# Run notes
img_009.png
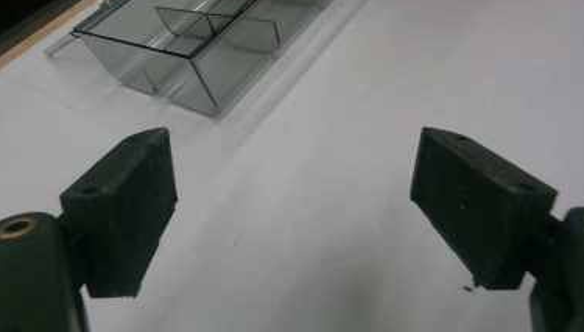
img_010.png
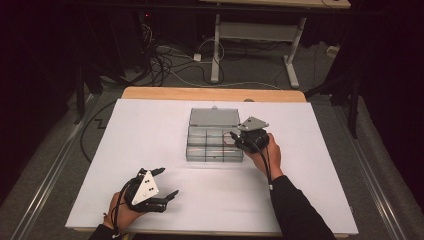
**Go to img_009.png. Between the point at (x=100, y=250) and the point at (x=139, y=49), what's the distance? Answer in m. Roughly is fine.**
0.15

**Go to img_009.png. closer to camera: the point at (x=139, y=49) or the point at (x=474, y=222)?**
point at (x=474, y=222)

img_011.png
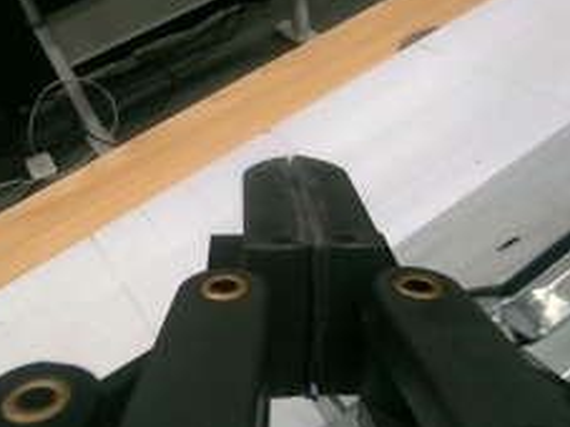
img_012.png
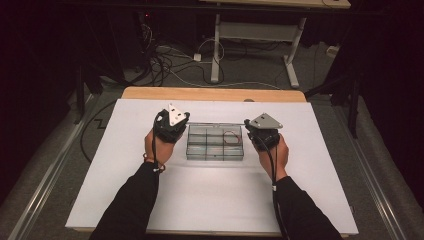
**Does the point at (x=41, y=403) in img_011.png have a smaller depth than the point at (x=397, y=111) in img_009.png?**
yes

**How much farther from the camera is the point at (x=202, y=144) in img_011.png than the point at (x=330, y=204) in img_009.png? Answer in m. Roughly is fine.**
0.23

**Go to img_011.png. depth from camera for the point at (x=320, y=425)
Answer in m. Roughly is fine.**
0.20

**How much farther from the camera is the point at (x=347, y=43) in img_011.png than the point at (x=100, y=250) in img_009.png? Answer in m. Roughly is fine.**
0.36

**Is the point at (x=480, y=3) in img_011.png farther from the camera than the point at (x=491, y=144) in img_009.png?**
yes

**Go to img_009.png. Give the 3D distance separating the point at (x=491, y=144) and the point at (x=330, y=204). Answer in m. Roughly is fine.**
0.07

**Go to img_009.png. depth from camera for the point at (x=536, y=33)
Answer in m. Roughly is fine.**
0.19

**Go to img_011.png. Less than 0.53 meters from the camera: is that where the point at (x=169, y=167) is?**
yes

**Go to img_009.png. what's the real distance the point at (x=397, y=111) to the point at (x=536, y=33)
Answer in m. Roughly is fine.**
0.09

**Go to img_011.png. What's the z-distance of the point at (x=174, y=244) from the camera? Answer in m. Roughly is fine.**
0.28

